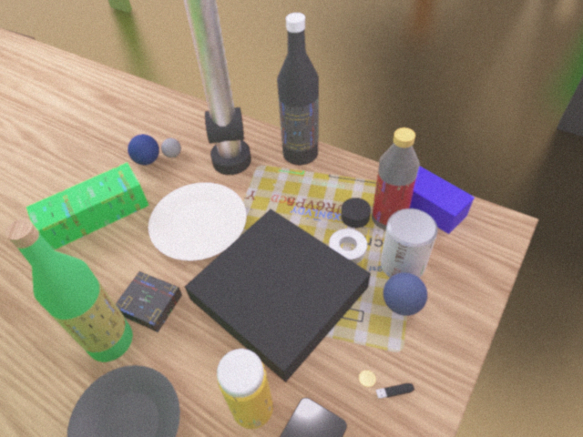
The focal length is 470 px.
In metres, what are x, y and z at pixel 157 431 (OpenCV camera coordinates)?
(-0.191, 0.304, 0.653)

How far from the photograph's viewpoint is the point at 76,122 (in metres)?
1.10

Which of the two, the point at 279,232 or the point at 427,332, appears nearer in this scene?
the point at 427,332

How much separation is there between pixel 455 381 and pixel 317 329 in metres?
0.21

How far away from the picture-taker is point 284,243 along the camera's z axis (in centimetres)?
79.7

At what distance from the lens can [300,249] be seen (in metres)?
0.79

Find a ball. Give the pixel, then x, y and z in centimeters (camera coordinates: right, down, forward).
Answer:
[143, 149], at (-30.5, -14.2, 94.8)

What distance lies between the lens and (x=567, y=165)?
2.23 metres

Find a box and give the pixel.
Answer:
[148, 300]

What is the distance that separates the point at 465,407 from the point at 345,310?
0.691ft

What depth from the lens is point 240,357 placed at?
1.867 ft

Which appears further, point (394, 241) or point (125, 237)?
point (125, 237)

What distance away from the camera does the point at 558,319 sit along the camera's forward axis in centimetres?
176.2

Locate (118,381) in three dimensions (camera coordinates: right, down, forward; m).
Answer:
(-0.260, 0.247, 0.691)

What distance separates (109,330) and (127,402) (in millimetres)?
111

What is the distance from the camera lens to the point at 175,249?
0.84 metres

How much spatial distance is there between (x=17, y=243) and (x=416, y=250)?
1.767ft

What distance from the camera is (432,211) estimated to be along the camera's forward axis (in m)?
0.85

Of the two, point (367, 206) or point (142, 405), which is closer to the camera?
point (142, 405)

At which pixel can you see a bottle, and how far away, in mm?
(395, 178), 757 mm
